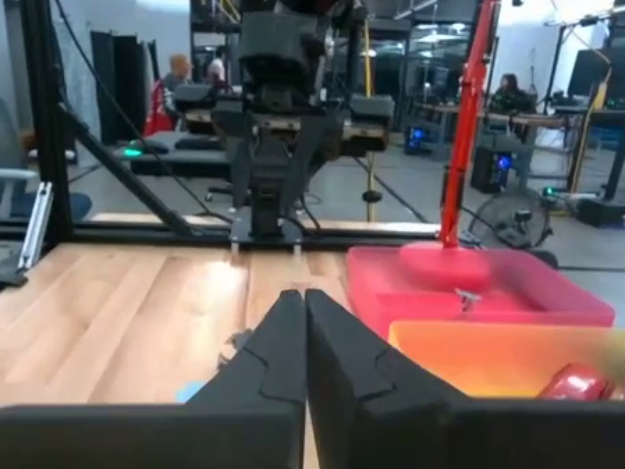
Tell me if the spot at pixel [155, 205] is farther away than the spot at pixel [507, 224]. -> No.
Roughly how far is the spot at pixel [542, 304] from the spot at pixel [540, 11] in the actual scene? (in meters) Reply in plain English. -> The estimated distance from the spot at pixel [540, 11] to the spot at pixel [542, 304] is 5.17 m.
From where the camera sits, does the spot at pixel [522, 201] lie nearer than the spot at pixel [460, 191]? -> No.
